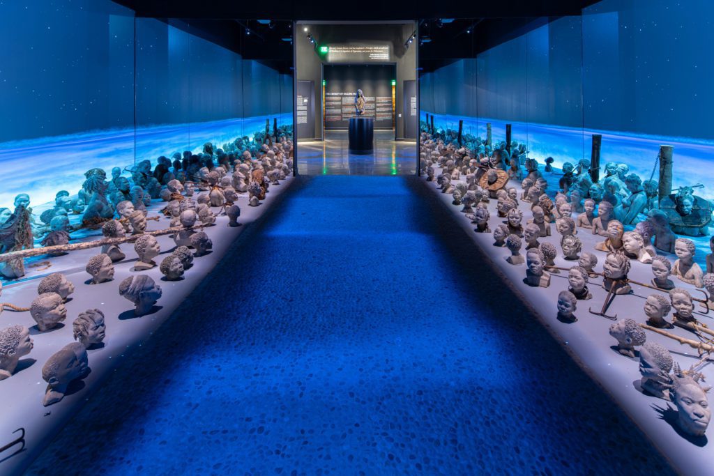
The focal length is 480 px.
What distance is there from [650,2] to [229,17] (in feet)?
18.0

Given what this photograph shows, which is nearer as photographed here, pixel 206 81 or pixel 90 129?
pixel 90 129

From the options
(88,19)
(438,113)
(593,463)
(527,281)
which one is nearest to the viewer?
(593,463)

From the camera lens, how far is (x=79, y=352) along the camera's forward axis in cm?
198

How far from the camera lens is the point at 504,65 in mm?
8531

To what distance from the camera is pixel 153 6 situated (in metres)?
6.77

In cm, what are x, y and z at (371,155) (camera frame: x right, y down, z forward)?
(37, -213, 1223)

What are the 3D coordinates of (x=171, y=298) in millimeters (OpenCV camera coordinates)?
(-1182, 386, 3029)

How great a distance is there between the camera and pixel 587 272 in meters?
3.20

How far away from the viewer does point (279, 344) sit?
2416 mm

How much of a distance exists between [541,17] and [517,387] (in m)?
6.87

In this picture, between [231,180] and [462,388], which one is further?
[231,180]

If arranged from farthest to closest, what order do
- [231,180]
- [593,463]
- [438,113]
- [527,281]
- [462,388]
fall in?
[438,113], [231,180], [527,281], [462,388], [593,463]

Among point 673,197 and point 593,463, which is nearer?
point 593,463

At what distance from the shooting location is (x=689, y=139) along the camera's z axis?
187 inches

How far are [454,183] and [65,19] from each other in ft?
18.8

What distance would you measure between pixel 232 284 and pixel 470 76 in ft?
24.3

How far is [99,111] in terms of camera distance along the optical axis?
5918 millimetres

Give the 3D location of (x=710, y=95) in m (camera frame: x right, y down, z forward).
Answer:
(3.24, -1.31, 4.37)

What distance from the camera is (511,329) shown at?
8.47 ft

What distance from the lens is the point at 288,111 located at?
30.9 ft

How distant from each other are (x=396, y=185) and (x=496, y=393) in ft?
19.0

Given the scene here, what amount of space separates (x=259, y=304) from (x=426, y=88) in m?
6.81
